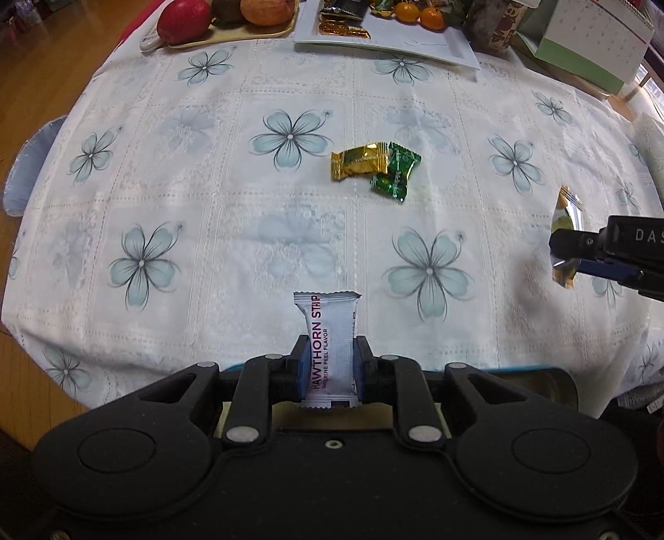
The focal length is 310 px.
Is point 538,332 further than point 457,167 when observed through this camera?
No

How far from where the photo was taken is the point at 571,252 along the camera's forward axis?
16.1 centimetres

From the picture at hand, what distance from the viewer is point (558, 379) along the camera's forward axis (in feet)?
0.70

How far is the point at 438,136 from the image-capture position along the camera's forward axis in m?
0.30

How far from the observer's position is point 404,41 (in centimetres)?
34.4

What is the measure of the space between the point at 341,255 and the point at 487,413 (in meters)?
0.20

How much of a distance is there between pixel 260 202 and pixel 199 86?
19.6 centimetres

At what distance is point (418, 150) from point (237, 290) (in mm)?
219

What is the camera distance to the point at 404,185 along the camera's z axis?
10.43 inches

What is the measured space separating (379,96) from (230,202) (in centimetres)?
20.5

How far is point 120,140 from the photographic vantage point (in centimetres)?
27.7

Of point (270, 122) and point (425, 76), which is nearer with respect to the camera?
point (270, 122)

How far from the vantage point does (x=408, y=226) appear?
0.27m

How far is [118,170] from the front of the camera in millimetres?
266

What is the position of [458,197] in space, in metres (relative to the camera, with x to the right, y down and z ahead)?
(0.120, -0.072, 0.279)

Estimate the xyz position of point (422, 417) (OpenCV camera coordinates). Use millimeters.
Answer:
(21, 35, 67)

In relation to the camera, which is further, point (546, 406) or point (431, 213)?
point (431, 213)
